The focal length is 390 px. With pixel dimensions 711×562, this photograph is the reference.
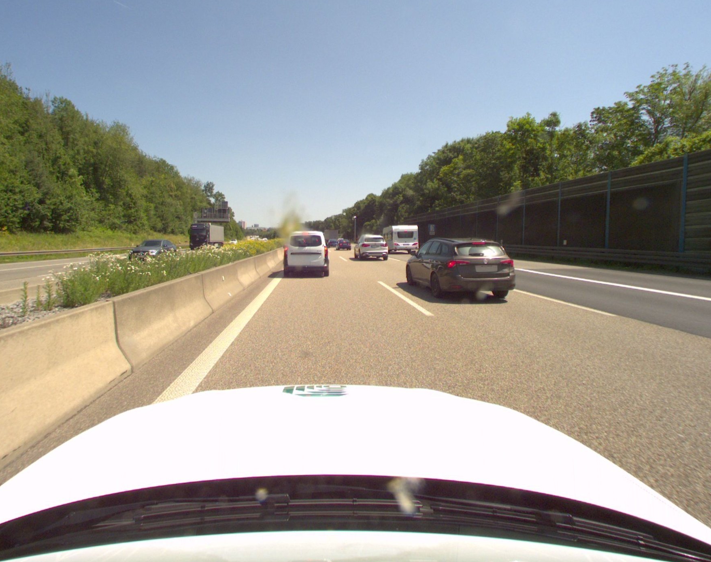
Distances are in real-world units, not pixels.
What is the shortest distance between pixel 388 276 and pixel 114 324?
12.0 metres

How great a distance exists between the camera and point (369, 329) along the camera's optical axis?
6628 millimetres

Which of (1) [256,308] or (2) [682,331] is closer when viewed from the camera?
(2) [682,331]

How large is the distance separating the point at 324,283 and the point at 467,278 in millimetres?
5574

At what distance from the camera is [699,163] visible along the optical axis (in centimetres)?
1724

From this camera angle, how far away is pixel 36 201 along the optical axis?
38.1m

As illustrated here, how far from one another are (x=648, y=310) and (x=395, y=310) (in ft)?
16.6

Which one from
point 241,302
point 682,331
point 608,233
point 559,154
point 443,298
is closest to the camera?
point 682,331

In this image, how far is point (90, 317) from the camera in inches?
149

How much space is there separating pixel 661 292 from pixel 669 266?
8.51 metres

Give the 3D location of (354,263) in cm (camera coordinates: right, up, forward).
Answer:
(-22, 102, 2288)

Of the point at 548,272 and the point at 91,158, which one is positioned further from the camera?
the point at 91,158

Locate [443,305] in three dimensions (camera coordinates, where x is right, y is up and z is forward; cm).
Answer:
(186, -50, 902)

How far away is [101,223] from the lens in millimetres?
57023

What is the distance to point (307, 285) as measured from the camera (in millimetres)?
12326

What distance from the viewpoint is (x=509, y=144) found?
39454 millimetres

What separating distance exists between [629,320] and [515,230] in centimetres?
2497

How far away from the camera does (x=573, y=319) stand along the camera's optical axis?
782cm

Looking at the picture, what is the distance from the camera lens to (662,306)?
30.2ft

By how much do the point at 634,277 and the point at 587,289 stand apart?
16.1 ft

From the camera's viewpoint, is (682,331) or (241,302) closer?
(682,331)

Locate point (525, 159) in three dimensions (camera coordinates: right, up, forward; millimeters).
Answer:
(17097, 12391, 41581)

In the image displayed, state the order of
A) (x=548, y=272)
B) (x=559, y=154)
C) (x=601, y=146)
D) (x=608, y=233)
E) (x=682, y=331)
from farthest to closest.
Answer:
(x=559, y=154) → (x=601, y=146) → (x=608, y=233) → (x=548, y=272) → (x=682, y=331)
